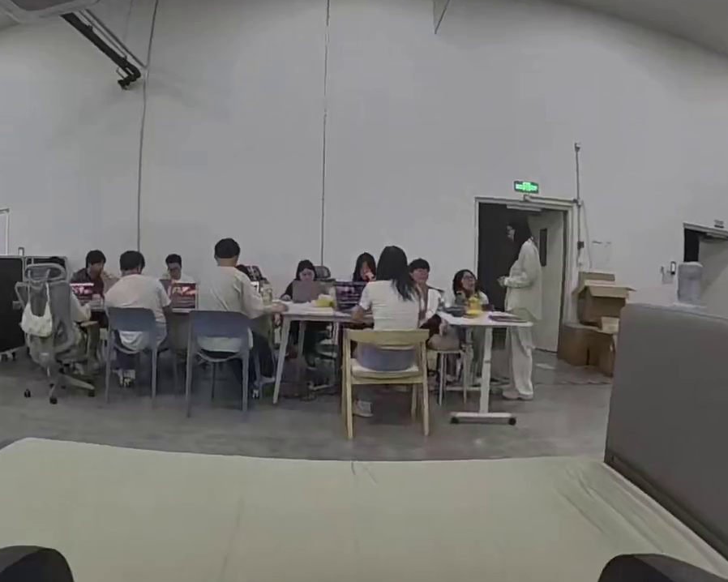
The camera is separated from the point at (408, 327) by 2.950 m.
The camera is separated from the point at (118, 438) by 2.576 m.
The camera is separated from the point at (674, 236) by 6.469 m.
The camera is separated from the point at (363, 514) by 1.007 m.
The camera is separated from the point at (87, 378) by 3.625 m.
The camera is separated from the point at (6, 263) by 4.345 m.
